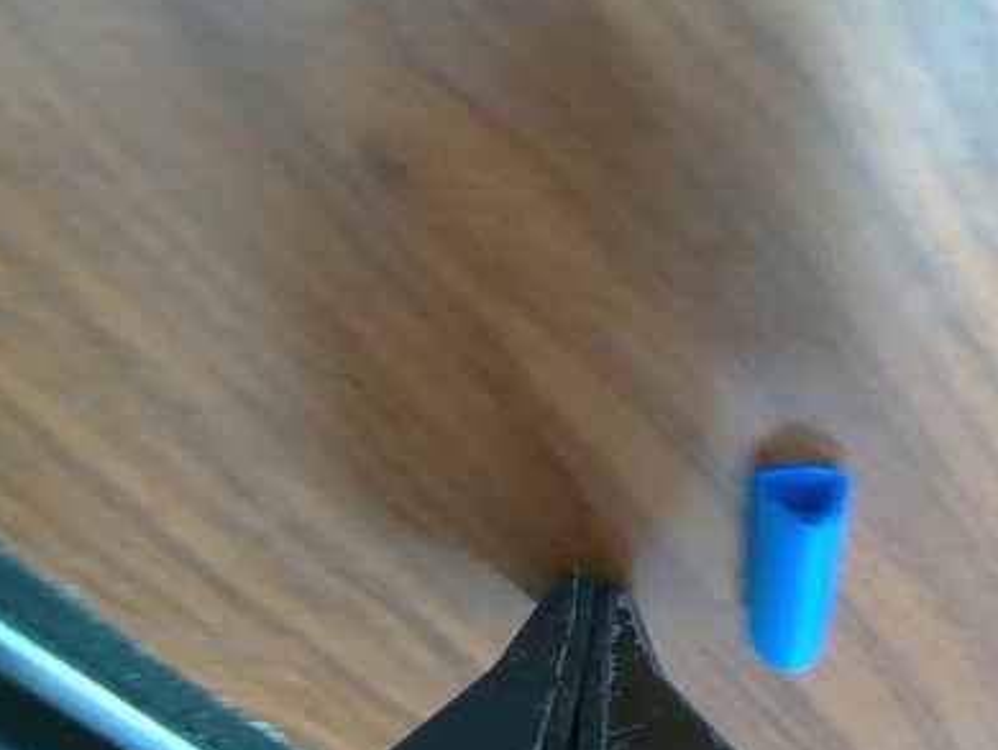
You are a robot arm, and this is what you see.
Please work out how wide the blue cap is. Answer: 0.013 m
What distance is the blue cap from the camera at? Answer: 0.133 m
